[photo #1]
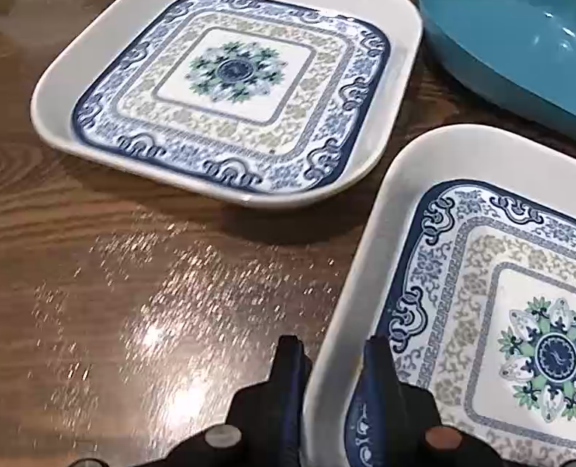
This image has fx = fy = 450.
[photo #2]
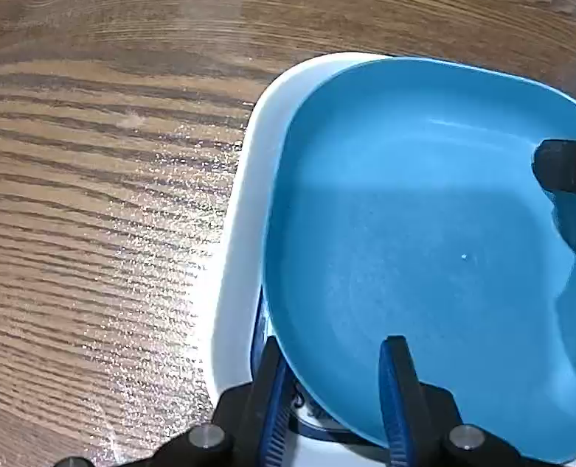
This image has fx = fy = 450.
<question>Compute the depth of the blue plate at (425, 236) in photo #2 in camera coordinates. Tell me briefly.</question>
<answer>Roughly 13.9 cm from the viewpoint.</answer>
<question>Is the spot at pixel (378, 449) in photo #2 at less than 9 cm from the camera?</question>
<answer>no</answer>
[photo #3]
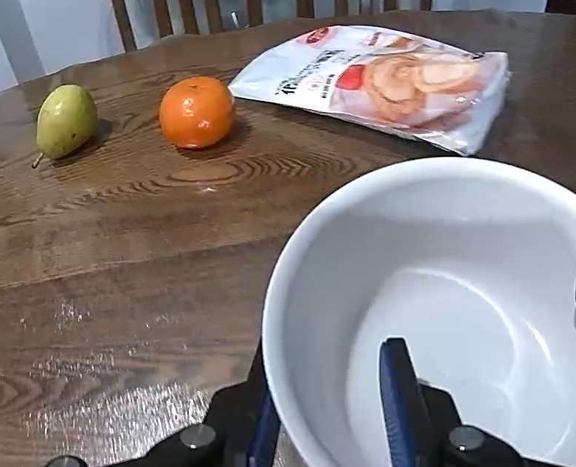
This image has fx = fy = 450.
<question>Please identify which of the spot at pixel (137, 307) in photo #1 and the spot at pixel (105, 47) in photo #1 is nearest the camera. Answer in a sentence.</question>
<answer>The spot at pixel (137, 307) in photo #1 is closest.</answer>
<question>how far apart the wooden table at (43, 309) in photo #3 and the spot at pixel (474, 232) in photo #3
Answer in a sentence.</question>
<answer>They're about 26.8 cm apart.</answer>
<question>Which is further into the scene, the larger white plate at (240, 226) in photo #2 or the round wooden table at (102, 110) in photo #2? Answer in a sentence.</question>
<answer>I'd go with the round wooden table.</answer>
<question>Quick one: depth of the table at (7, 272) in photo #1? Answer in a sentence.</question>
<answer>The depth is 14.5 cm.</answer>
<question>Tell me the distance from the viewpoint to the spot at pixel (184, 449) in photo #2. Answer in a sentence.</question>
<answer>It's 7.3 cm away.</answer>
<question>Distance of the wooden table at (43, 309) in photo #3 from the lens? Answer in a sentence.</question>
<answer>It's 27.2 cm away.</answer>
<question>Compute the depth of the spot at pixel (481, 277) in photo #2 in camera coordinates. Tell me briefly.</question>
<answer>13.4 cm.</answer>
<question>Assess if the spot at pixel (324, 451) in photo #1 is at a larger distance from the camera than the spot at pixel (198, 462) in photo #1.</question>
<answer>yes</answer>
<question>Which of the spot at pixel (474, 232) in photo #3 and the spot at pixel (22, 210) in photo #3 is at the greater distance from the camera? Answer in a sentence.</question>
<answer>That's the spot at pixel (22, 210) in photo #3.</answer>
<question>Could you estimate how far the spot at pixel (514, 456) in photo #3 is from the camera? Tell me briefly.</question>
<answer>6.7 cm.</answer>
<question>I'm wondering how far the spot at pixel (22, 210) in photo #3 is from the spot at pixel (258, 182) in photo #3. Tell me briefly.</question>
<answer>Looks like 20.7 cm.</answer>
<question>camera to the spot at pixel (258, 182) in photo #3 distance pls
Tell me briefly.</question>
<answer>Roughly 32.8 cm.</answer>
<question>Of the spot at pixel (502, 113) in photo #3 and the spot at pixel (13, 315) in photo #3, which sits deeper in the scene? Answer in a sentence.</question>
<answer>The spot at pixel (502, 113) in photo #3, it's more distant.</answer>
